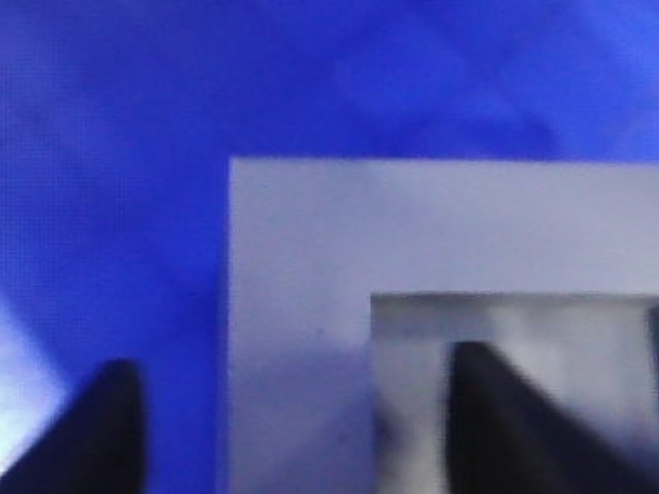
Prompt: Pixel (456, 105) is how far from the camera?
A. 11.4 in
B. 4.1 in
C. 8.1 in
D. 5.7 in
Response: C. 8.1 in

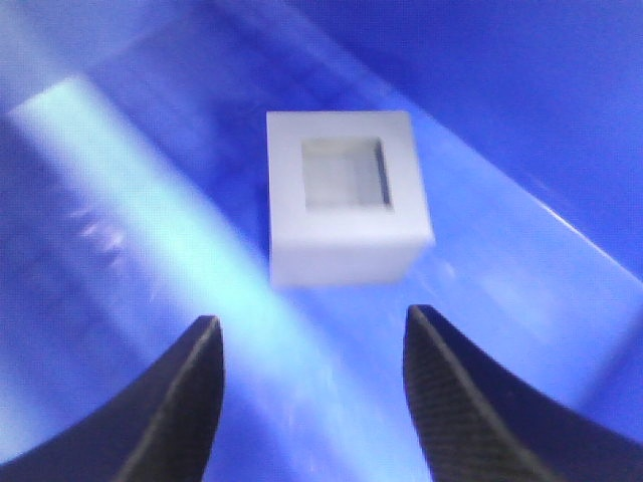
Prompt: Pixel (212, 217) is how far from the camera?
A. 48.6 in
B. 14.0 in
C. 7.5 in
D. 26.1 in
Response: B. 14.0 in

